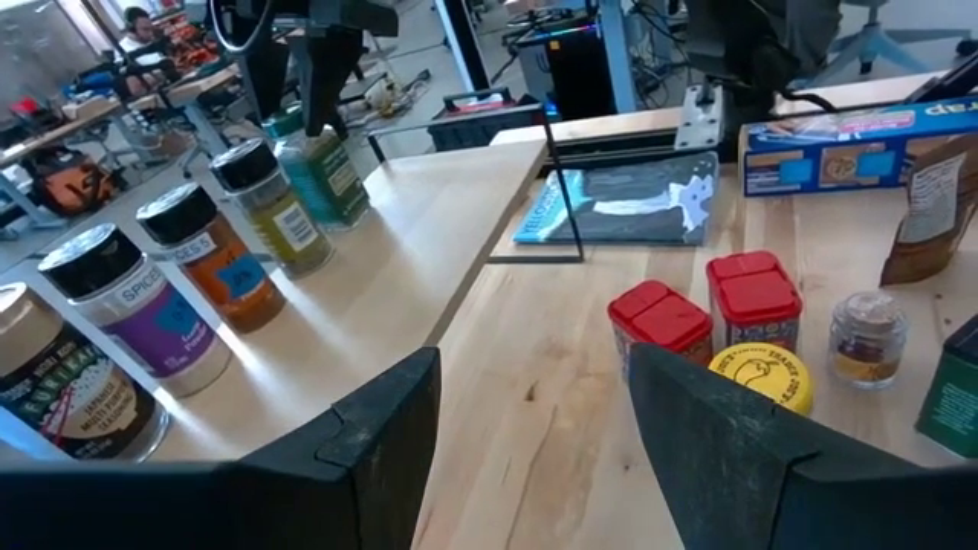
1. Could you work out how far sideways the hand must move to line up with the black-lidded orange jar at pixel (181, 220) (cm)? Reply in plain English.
Approximately 21.8 cm left.
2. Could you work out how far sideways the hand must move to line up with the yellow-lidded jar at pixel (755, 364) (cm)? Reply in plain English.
Approximately 12.6 cm right.
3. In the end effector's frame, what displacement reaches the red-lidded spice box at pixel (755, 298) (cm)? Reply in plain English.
It's 16.2 cm right, 6.7 cm down and 20.4 cm forward.
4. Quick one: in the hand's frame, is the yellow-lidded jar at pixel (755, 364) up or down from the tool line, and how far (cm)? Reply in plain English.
The TCP, moving up or down in the end effector's frame to center on the yellow-lidded jar at pixel (755, 364), needs to go 7.3 cm down.
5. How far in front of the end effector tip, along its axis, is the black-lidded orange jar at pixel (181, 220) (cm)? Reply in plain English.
22.2 cm in the pointing direction.
